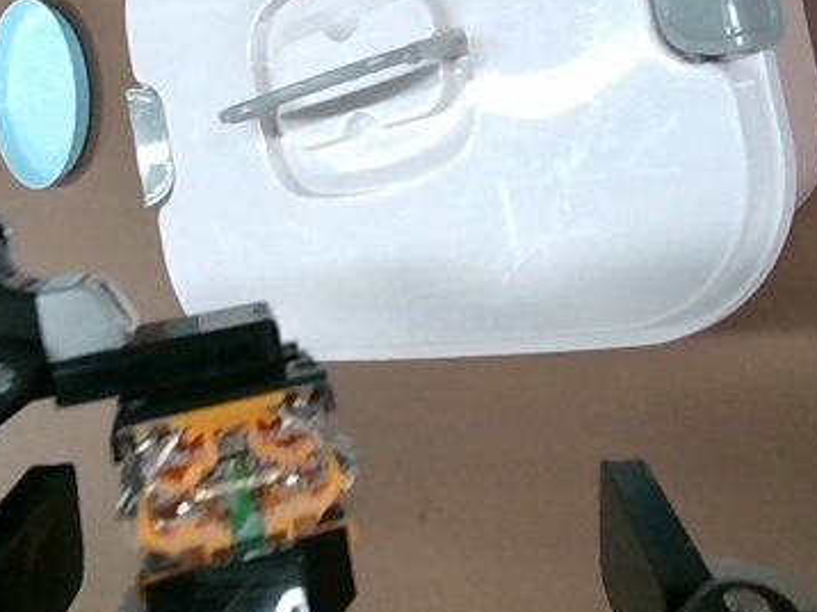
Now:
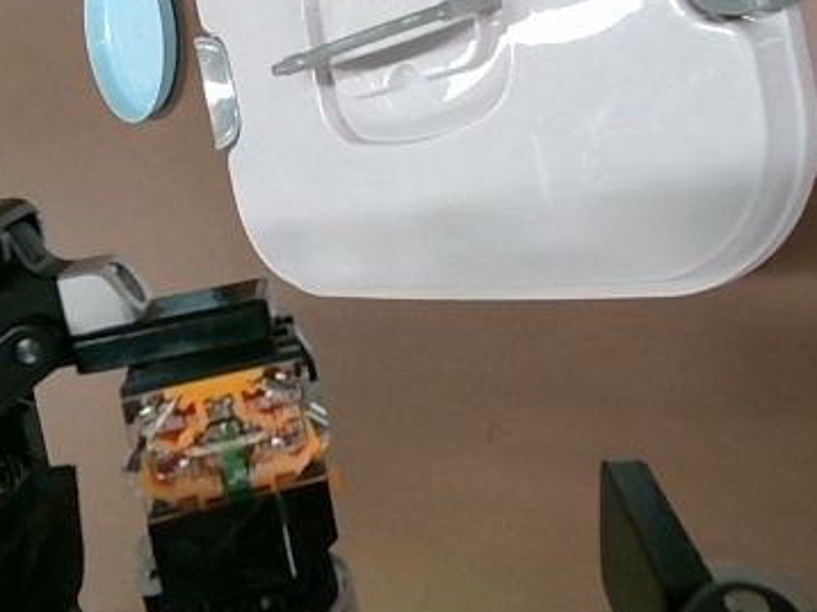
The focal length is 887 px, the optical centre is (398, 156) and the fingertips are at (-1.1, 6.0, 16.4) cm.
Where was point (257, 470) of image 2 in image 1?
[272, 513]
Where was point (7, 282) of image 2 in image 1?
out of view
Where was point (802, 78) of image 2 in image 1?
[779, 118]
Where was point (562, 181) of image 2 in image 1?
[531, 228]
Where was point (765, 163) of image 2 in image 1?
[747, 202]
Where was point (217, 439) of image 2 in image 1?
[228, 478]
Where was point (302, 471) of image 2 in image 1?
[323, 514]
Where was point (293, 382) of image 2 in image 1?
[313, 410]
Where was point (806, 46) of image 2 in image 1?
[781, 87]
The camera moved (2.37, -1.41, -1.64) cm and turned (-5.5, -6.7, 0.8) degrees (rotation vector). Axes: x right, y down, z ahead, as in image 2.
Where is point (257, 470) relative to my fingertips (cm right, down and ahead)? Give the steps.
Match in image 1: (272, 513)
Lens distortion: small
Without the rotation = (272, 513) rotated by (5.5, 6.7, -0.8) degrees = (383, 416)
Parallax in x = 383 - 257 = 126 px
Pixels from centre = 383 - 398 = -15 px
Depth = (focal length * move right - pixels from centre * move ahead) / parallax = (887 * 2.37 - (-15) * (-1.64)) / 126 = (2102.19 - 24.6) / 126 = 2077.59 / 126 = 16.5 cm
Right of the camera = (x - centre x) * depth / focal length = (257 - 398) * 16.5 / 887 = -2.6 cm
Down from the camera = (y - centre y) * depth / focal length = (470 - 156) * 16.5 / 887 = 5.8 cm
Offset = (right, down, depth) - fingertips = (-2.6, 5.8, 16.5) - (-1.1, 6.0, 16.4) = (-1.5, -0.2, 0.1) cm
Between the fingers? yes
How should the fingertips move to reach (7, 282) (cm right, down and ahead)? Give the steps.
Match in image 1: out of view, so can't triangulate
Depth ≈ 16.4 cm
Right of the camera = (x - centre x) * depth / focal length = (7 - 398) * 16.4 / 887 = -7.2 cm
Down from the camera = (y - centre y) * depth / focal length = (282 - 156) * 16.4 / 887 = 2.3 cm
Offset = (right, down, depth) - fingertips = (-7.2, 2.3, 16.4) - (-1.1, 6.0, 16.4) = (-6.1, -3.7, 0.0) cm
Between the fingers? no
